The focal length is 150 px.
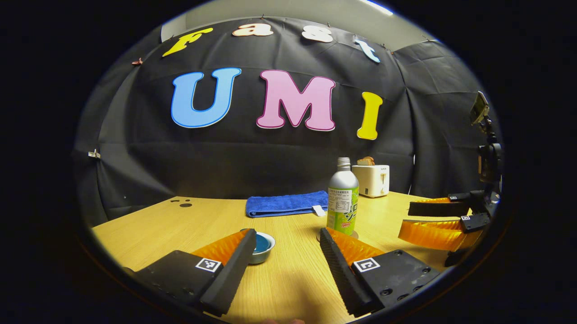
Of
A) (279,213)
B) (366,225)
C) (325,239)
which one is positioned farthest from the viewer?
(279,213)

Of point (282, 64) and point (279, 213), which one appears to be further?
point (282, 64)

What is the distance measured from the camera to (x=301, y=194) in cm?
63.3

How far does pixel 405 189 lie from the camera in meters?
0.66

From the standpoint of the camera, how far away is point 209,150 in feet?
1.69

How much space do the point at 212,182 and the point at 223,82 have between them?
1.628 feet

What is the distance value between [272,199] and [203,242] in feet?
1.07

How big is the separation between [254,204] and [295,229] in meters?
0.20

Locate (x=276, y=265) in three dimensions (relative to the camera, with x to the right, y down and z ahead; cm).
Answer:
(-2.0, 18.4, 17.2)

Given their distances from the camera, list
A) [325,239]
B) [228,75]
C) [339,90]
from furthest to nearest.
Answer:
[339,90], [228,75], [325,239]

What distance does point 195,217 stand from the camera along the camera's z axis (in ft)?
1.14

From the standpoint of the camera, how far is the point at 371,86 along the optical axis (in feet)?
2.01

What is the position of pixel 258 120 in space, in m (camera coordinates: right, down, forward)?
(-0.120, -0.199, 0.545)

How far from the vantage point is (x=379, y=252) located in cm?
7.4

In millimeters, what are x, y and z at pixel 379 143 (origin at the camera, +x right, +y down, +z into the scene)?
(503, -128, 667)

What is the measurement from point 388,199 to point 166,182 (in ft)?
3.28

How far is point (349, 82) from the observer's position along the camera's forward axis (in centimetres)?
60.5

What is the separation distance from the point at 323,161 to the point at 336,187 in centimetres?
40.6

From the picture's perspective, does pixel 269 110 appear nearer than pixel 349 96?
Yes

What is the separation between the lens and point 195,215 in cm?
35.5

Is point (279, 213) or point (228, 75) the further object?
point (228, 75)

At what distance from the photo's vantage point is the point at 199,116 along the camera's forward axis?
46.9 centimetres

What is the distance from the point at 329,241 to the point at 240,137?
0.53 meters
